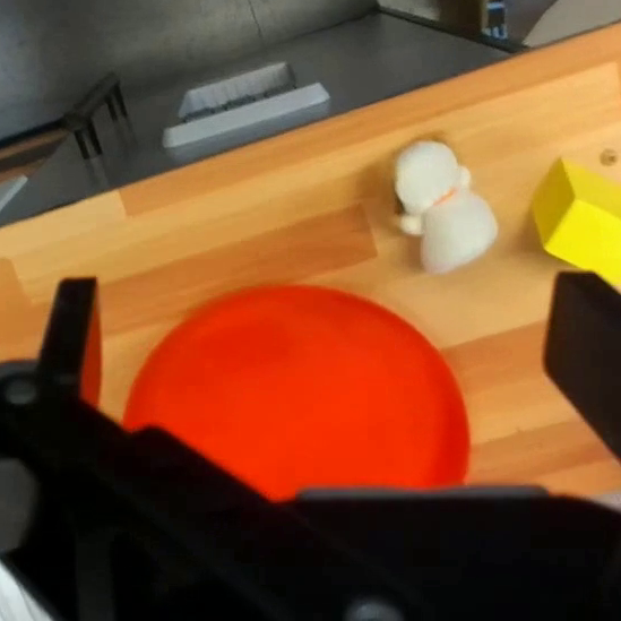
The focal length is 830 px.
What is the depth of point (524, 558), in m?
0.087
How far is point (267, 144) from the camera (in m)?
0.424
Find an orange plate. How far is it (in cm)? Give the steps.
Position in the image: (294, 381)
Opposite edges: (127, 405), (452, 379)
Size in pixels = √((452 - 127)² + (405 - 379)²) = 326 px
Real size ≈ 17.5 cm
Depth = focal length × real size / size in pixels = 830 × 17.5 / 326 = 44.6 cm
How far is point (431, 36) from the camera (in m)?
0.583
